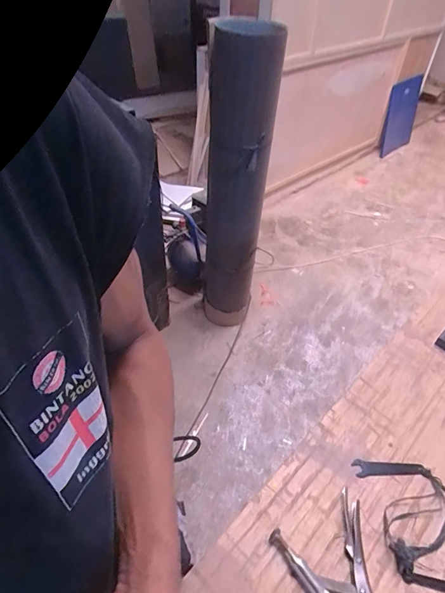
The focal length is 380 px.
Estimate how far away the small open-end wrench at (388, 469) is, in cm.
61.1
